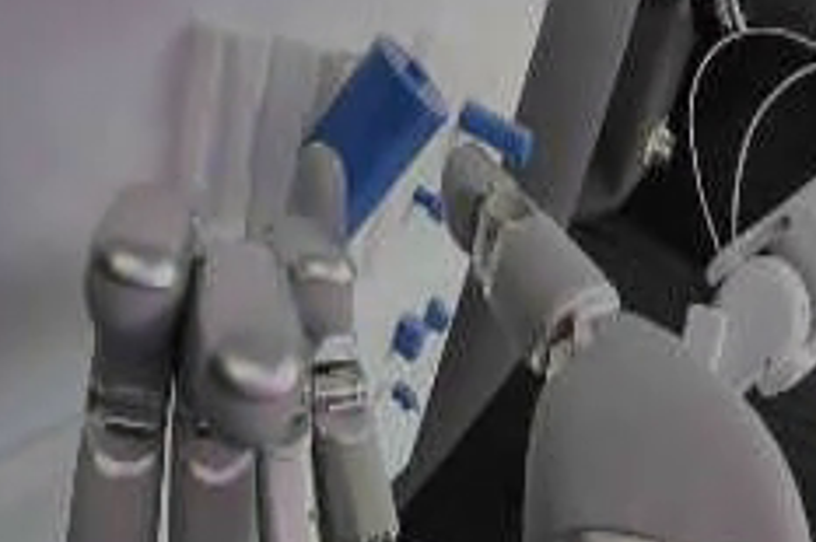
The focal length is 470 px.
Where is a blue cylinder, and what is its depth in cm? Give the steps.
Position in the image: (386, 110)
Edge pixels: (329, 104), (409, 167)
Apparent size = √((409 - 329)² + (167 - 104)²) = 102 px
True size ≈ 3.2 cm
Distance from the camera = focal length · true size / apparent size = 470 · 3.2 / 102 = 14.7 cm
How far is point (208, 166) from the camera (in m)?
0.14
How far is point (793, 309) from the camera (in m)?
0.28
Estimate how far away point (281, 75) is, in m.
0.15
